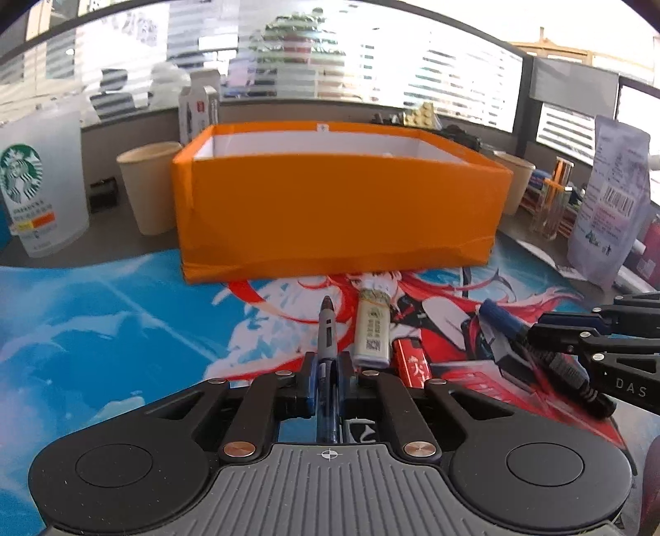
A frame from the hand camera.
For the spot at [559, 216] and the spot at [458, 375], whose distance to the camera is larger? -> spot at [559, 216]
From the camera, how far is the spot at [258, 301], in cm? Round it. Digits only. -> 23
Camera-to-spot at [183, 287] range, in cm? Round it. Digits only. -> 23
